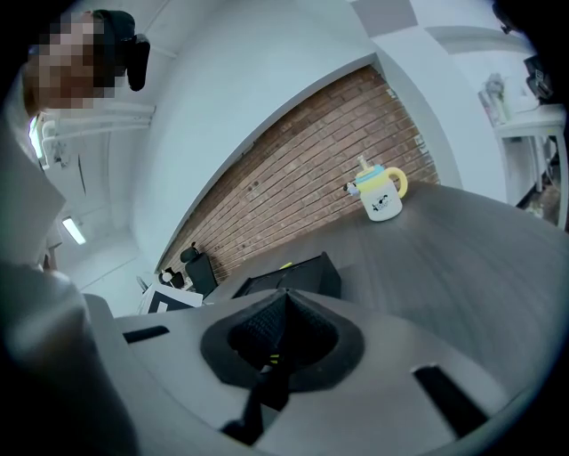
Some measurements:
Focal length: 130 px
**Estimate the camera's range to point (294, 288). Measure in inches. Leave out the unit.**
8.8

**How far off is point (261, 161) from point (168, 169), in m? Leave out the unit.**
1.047

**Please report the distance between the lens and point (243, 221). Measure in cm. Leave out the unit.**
106.7

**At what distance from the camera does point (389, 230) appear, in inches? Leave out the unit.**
12.2

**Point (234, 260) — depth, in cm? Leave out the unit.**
127.4

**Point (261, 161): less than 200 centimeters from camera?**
Yep.

